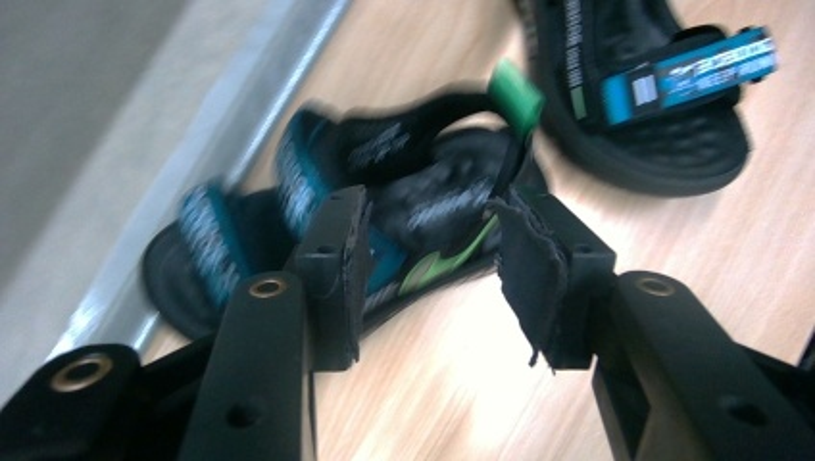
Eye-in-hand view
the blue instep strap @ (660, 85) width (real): 0.02 m
